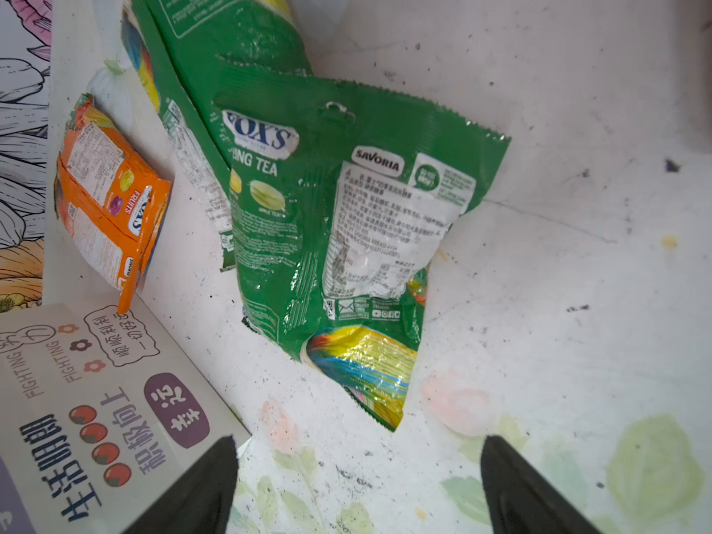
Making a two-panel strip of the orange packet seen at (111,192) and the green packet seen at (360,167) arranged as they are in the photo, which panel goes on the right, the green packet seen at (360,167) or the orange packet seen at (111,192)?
the green packet

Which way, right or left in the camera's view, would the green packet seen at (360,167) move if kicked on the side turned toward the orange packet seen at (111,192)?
right

